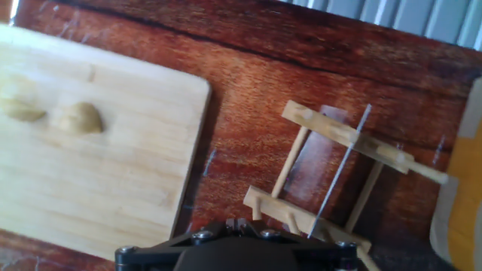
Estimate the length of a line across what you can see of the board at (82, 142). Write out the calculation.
Physical size ≈ 23.1 cm
Edges: (55, 243), (107, 52)
Size in the image = √((107 − 55)² + (243 − 52)²) = 198 px
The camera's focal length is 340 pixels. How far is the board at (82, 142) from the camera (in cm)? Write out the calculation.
Depth = focal length × physical size / size in the image = 340 × 23.1 / 198 = 39.7 cm
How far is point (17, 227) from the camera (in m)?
0.40
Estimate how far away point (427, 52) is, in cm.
39.7
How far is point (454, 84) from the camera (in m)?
0.40
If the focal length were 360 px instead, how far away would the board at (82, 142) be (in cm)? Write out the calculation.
Depth = focal length × physical size / size in the image = 360 × 23.1 / 198 = 42.0 cm
